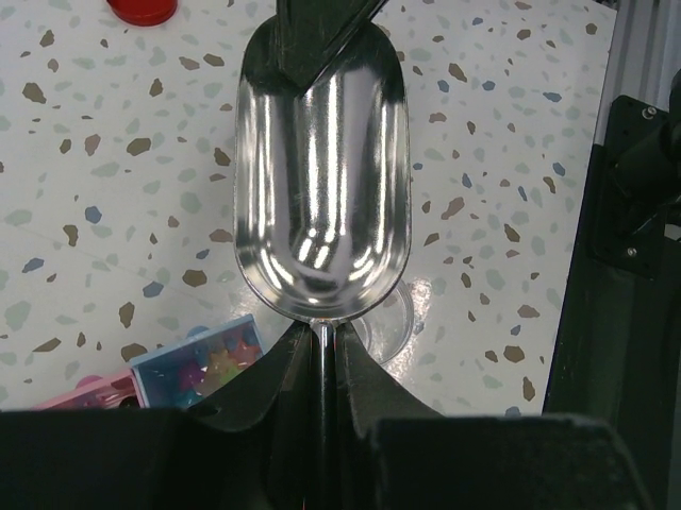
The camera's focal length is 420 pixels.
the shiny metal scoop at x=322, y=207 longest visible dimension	9 centimetres
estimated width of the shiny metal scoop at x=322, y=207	6 centimetres
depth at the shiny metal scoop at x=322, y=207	14 centimetres
